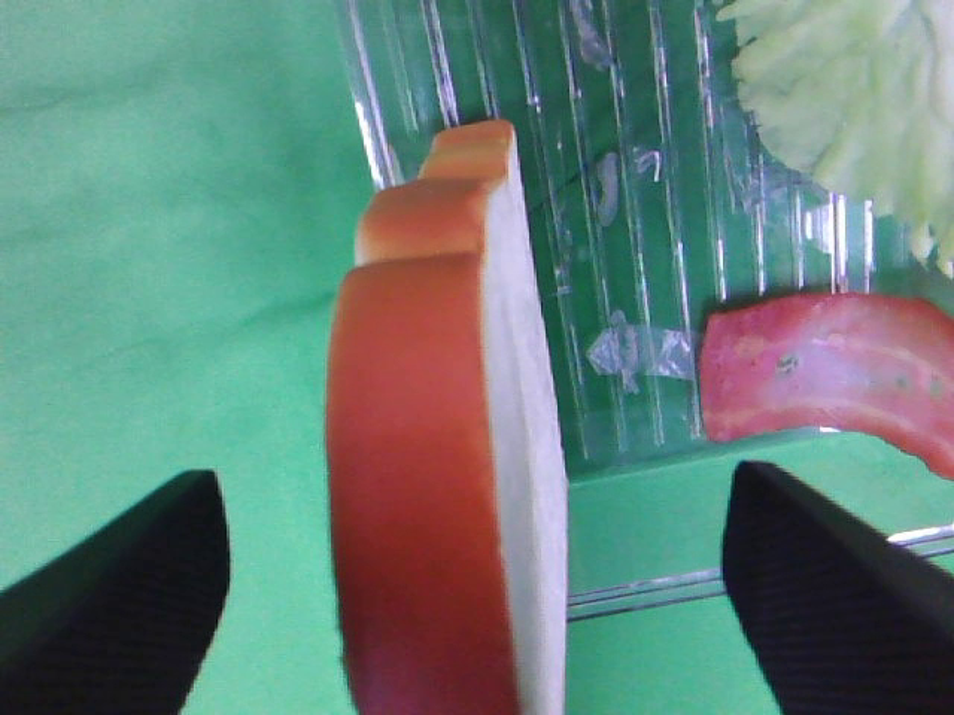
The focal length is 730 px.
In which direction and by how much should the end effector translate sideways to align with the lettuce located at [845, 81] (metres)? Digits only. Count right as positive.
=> 0.092
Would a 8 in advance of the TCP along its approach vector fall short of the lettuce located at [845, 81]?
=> No
